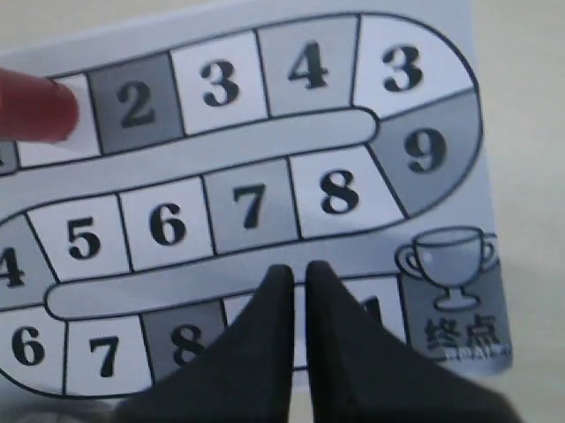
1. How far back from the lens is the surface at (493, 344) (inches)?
8.6 inches
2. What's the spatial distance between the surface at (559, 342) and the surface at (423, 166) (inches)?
4.3 inches
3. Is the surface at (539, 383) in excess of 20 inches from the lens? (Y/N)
N
